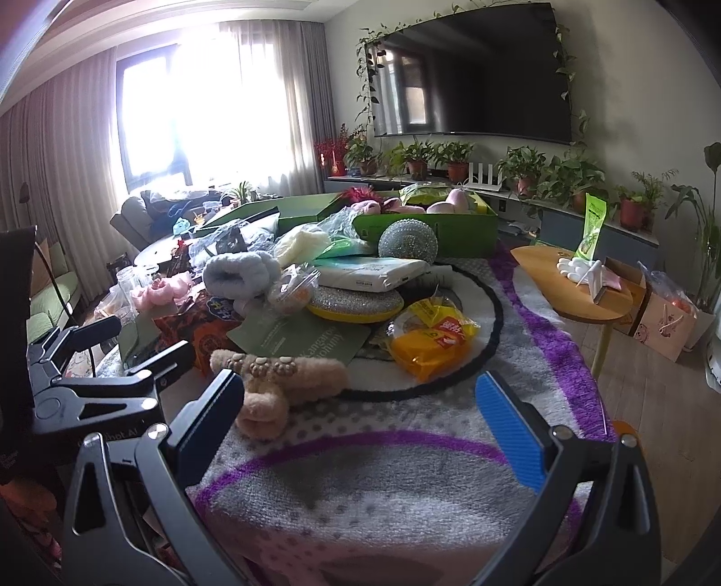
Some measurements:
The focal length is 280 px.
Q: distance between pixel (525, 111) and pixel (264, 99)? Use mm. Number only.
2363
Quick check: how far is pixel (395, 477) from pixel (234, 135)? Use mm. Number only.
2900
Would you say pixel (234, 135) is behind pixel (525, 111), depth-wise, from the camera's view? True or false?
true
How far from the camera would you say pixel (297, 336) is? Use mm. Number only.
250
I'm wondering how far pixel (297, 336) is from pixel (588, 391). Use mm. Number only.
265
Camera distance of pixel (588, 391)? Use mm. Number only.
159
